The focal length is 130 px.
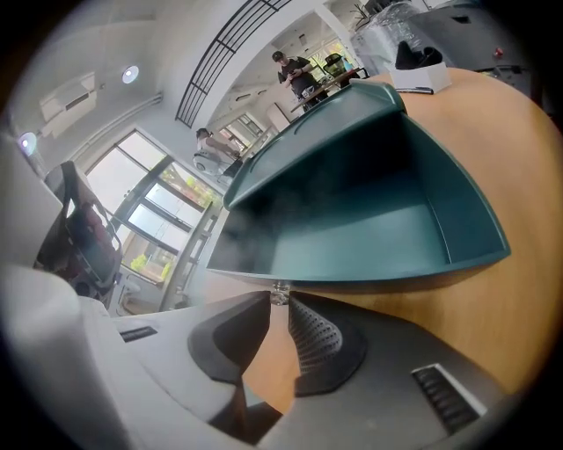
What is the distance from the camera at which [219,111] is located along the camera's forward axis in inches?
171.19

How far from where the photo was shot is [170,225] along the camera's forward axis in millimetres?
3965

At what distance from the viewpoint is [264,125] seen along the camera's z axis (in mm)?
8961

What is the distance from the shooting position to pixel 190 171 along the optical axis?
4.871 m

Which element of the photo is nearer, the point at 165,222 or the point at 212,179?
the point at 165,222

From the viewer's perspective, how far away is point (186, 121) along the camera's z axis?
168.74 inches

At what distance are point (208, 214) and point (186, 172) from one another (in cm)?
511.6

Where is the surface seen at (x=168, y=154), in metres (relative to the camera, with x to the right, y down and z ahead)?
(-4.730, -2.901, 4.155)

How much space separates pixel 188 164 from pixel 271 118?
735.8 centimetres

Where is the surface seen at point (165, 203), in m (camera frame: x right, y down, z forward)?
(-4.287, -0.748, 3.960)

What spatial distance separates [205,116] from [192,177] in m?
2.632

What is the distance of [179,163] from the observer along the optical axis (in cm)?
451.2

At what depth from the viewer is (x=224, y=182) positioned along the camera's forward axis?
5.596m

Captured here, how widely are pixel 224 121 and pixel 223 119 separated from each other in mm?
313

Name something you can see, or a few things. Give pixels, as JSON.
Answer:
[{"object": "knob", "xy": [278, 289]}]

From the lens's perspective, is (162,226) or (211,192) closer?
(162,226)

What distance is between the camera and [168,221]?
3.931m
